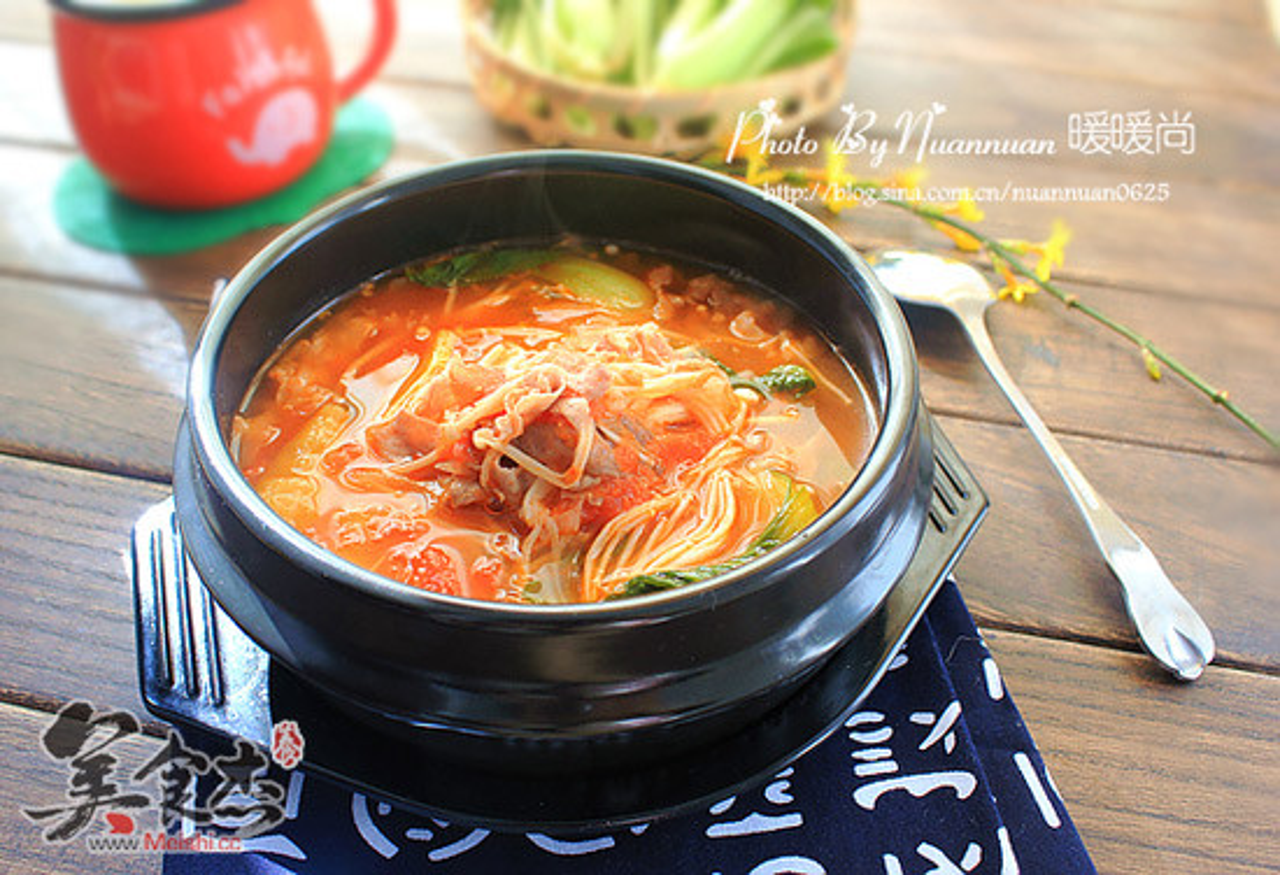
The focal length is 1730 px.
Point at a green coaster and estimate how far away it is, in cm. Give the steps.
Location: (215, 226)
Endpoints: (68, 233), (389, 152)
Span in pixels = √((389 - 68)² + (233 - 152)²) = 331 px
True span ≈ 11.7 cm
Depth = focal length · true span / span in pixels = 1730 · 11.7 / 331 = 61.2 cm
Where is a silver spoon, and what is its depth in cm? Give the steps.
Location: (1104, 522)
Endpoints: (913, 252), (1202, 671)
Span in pixels = √((1202 - 913)² + (671 - 252)²) = 509 px
True span ≈ 13.7 cm
Depth = focal length · true span / span in pixels = 1730 · 13.7 / 509 = 46.6 cm
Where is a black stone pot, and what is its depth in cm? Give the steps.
Location: (552, 648)
Endpoints: (175, 494), (929, 480)
Span in pixels = √((929 - 175)² + (494 - 480)²) = 754 px
True span ≈ 16.0 cm
Depth = focal length · true span / span in pixels = 1730 · 16.0 / 754 = 36.7 cm
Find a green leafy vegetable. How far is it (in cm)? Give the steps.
Location: (543, 268)
Endpoints: (408, 268), (652, 292)
Span in pixels = √((652 - 408)² + (292 - 268)²) = 245 px
True span ≈ 7.0 cm
Depth = focal length · true span / span in pixels = 1730 · 7.0 / 245 = 49.4 cm
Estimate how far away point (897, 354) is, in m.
0.405
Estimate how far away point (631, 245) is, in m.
0.500
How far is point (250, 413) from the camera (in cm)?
44.5
